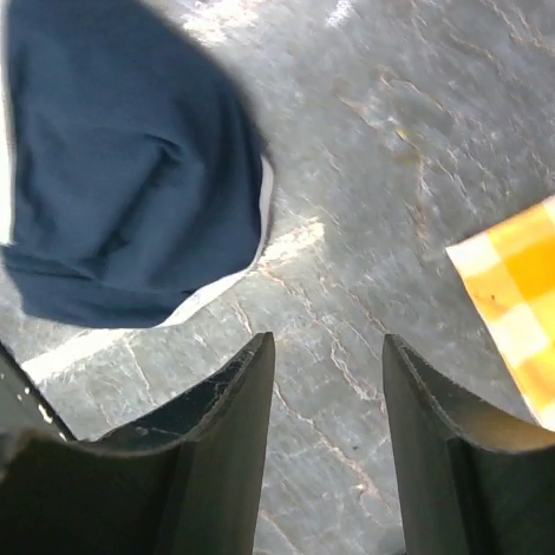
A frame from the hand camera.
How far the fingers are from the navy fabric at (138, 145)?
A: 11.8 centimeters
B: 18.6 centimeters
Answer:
A
